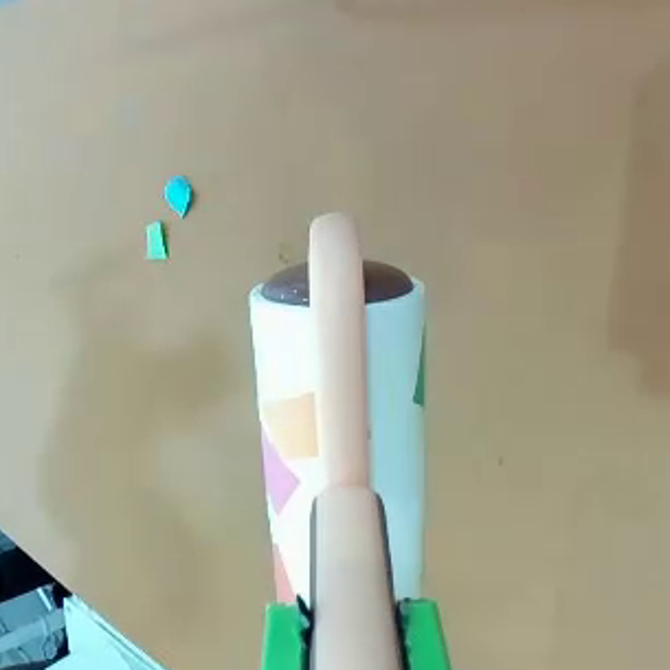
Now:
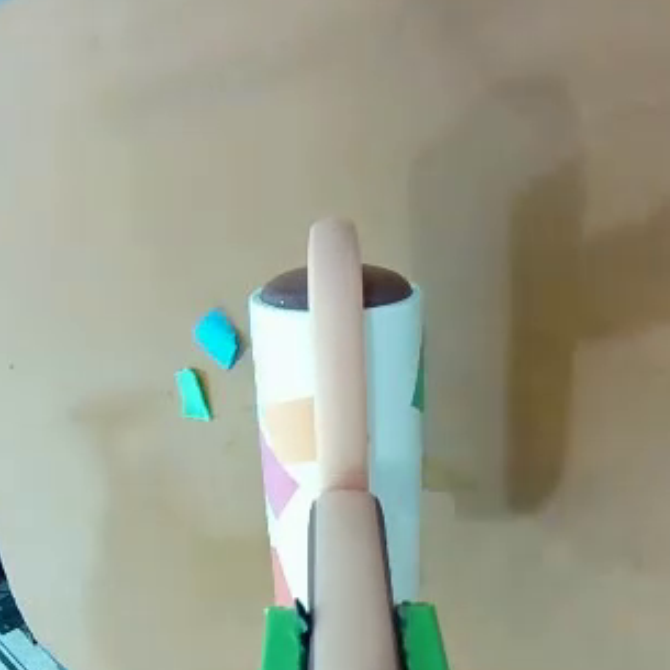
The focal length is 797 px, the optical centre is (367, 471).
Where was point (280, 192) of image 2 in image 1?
[232, 96]
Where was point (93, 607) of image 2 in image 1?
[49, 460]
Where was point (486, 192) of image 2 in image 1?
[343, 85]
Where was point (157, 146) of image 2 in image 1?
[159, 73]
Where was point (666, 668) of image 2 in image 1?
[435, 377]
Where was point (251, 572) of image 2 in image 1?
[179, 378]
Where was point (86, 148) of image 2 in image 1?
[110, 77]
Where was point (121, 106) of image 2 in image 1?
[140, 48]
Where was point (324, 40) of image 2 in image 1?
[268, 5]
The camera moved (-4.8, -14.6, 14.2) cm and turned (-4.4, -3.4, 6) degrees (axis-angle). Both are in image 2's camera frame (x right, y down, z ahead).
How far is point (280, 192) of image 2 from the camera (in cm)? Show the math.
In image 1: (232, 96)
Lens distortion: too large to triangulate
Depth by eye ≈ 28.4 cm
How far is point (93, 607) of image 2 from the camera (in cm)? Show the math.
In image 1: (49, 460)
Lens distortion: too large to triangulate
Depth by eye ≈ 60.7 cm
